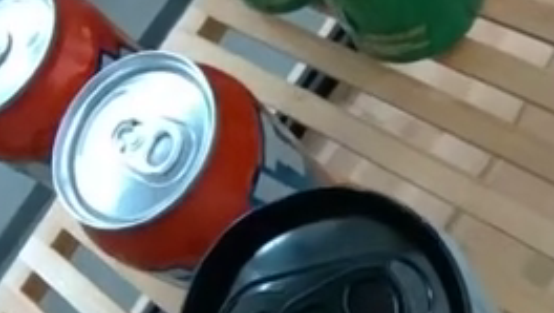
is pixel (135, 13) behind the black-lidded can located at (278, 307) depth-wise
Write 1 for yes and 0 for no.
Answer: 1
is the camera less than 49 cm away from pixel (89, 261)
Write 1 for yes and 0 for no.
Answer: 1
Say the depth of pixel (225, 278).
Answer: 12.6 cm from the camera.
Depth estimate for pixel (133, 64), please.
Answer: The camera is 20.6 cm from pixel (133, 64).
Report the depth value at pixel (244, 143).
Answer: That's 18.9 cm.
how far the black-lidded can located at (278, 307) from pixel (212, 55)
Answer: ~25.4 cm
